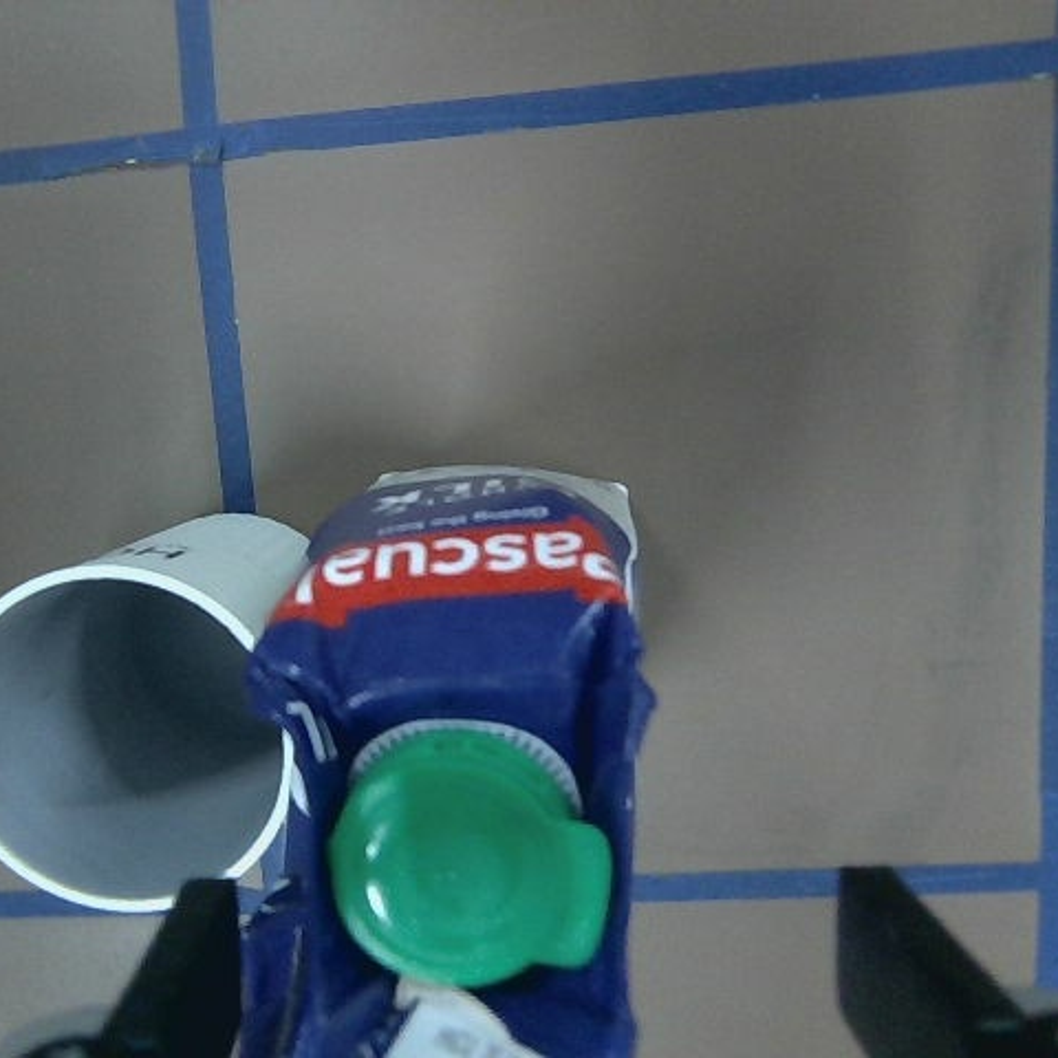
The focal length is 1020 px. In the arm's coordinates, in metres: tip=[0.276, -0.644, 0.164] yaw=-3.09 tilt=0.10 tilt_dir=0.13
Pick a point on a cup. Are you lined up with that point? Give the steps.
Cup: at (102, 754)
Where the gripper would land: (534, 905)
Gap right in the picture ≈ -0.125 m
Gap up in the picture ≈ -0.016 m, after correcting for the viewing angle (in raw pixels, the point is above the landing spot)
Picture right, in the arm's axes = (cos(yaw), sin(yaw)) = (cos(-3.09), sin(-3.09)) = (-0.999, -0.052)
Picture up, in the arm's axes = (-sin(yaw), cos(yaw)) = (0.052, -0.999)
Move = gap right * picture right + gap up * picture up = -0.125 * (-0.999, -0.052) + (-0.016) * (0.052, -0.999) = (0.124, 0.022) m
Target = tip + move = (0.276, -0.644) + (0.124, 0.022) = (0.400, -0.622) m
Distance to move = sqrt(0.124^2 + 0.022^2) = 0.126 m
Lined up (within 0.02 m)? 0.126 >= 0.02, so no
